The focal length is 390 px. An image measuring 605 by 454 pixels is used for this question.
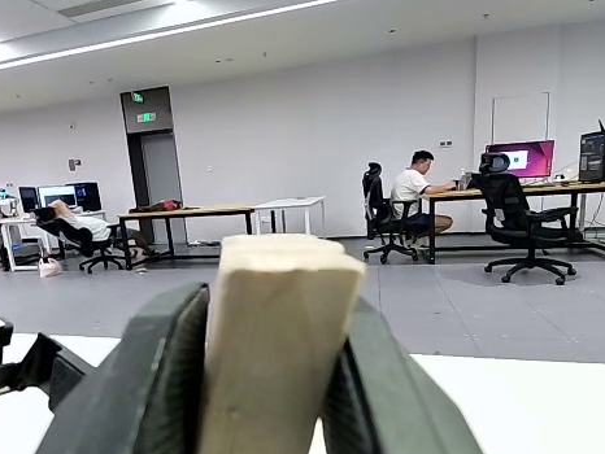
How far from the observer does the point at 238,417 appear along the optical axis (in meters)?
0.071

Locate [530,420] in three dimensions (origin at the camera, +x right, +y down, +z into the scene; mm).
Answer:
(199, 170, 352)

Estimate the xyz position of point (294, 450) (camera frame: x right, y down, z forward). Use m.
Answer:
(-0.002, 0.044, 0.075)

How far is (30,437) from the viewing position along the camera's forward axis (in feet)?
1.151

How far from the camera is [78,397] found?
0.196 ft

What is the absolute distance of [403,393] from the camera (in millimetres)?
60

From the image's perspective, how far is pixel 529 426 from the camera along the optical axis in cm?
34.5

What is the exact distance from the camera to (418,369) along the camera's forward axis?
0.223 feet

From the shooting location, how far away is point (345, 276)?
2.70 inches

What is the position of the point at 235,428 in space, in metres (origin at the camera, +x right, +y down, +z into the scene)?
(-0.013, 0.038, 0.071)

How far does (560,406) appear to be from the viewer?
0.369 meters

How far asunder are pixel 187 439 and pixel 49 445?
0.022 meters

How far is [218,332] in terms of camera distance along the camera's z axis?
68 mm

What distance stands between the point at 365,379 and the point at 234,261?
3.0 cm
